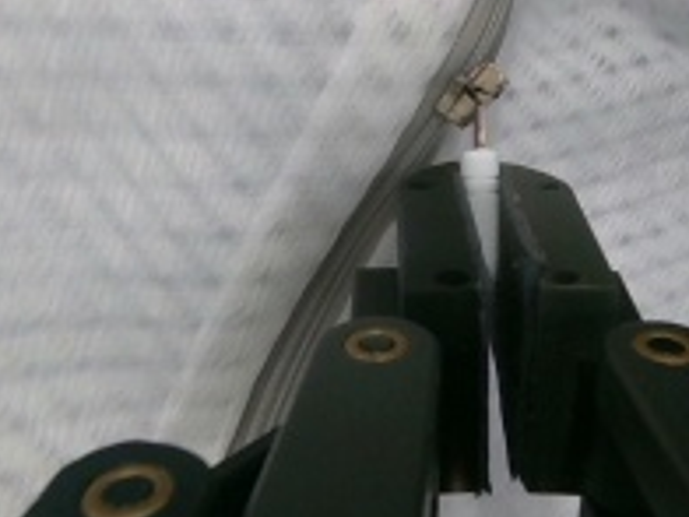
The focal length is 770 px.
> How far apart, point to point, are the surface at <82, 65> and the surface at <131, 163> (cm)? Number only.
1.8
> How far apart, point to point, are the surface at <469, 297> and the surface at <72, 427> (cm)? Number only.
8.0
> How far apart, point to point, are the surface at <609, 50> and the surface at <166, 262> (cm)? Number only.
11.0
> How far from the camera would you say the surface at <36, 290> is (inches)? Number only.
5.3
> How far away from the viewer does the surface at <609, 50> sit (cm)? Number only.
17.2
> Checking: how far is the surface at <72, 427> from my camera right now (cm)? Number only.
13.3
